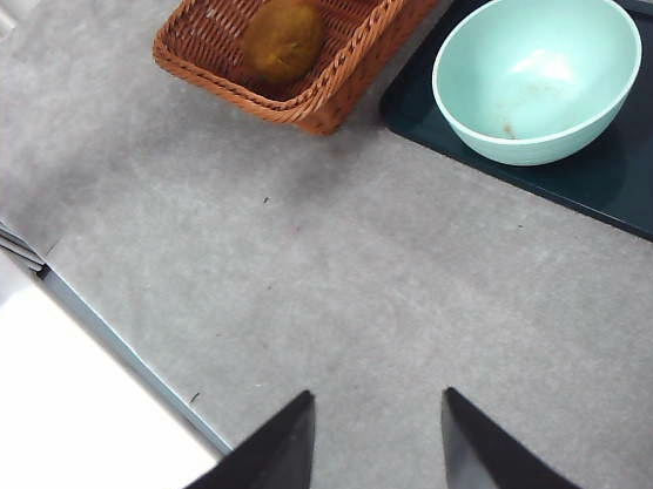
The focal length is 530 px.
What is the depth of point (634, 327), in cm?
30.0
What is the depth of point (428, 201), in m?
0.38
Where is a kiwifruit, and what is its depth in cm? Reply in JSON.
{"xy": [285, 39], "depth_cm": 41.1}
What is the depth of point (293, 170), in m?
0.42
